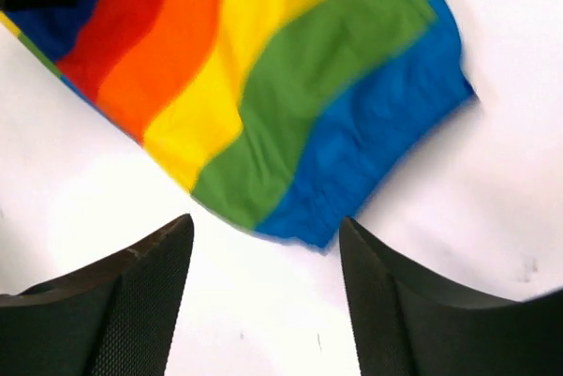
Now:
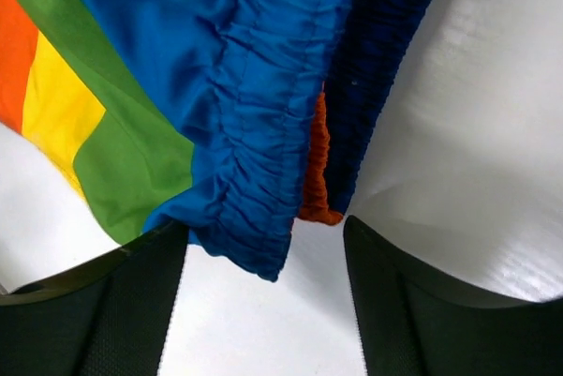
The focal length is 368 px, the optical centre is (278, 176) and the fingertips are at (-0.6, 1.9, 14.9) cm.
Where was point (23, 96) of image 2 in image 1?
[157, 112]
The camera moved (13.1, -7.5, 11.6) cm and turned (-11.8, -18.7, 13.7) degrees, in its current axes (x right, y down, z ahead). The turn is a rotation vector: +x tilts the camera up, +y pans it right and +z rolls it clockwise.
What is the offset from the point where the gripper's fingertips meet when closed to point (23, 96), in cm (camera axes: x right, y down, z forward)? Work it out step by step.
Match in image 1: (157, 112)
Lens distortion: small
Corrected for the turn = (157, 112) rotated by (11.8, 18.7, -13.7) degrees = (257, 53)
Disparity in x = 257 - 23 = 234 px
Pixels from centre = 257 - 278 = -21 px
Depth = (focal length * move right - pixels from centre * move ahead) / disparity = (368 * 13.1 - (-21) * 11.6) / 234 = (4820.8 - (-243.6)) / 234 = 5064.4 / 234 = 21.6 cm
Right of the camera ~ -15.1 cm
Down from the camera ~ -4.8 cm
Offset = (right, down, depth) - fingertips = (-15.1, -4.8, 21.6) - (-0.6, 1.9, 14.9) = (-14.5, -6.7, 6.7) cm
Between the fingers? no
